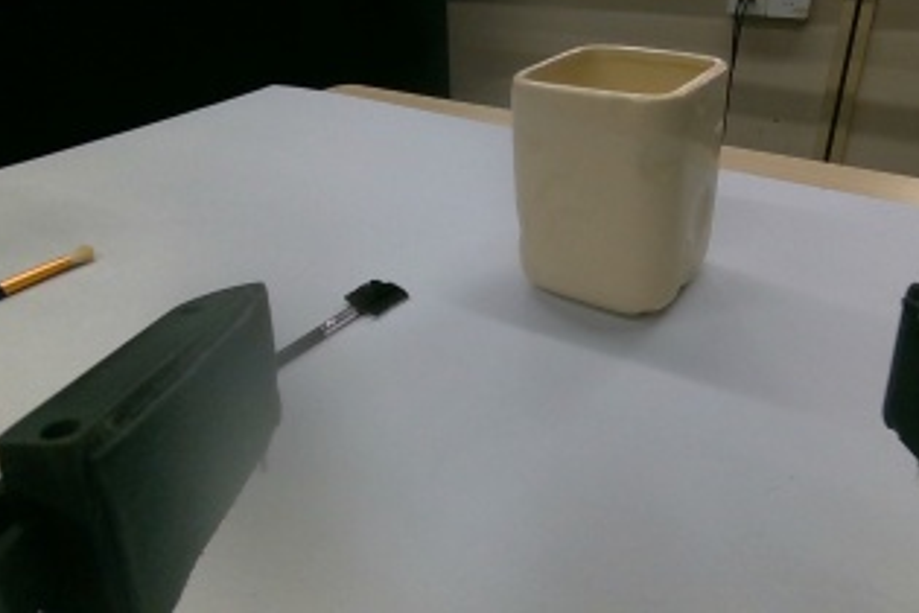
If you covered the half of the photo that does show the beige cup, which half would stay visible, left or right?
Answer:
left
Hit the beige cup from its right side, as seen in the image: would it move toward the picture's middle?
Answer:
yes
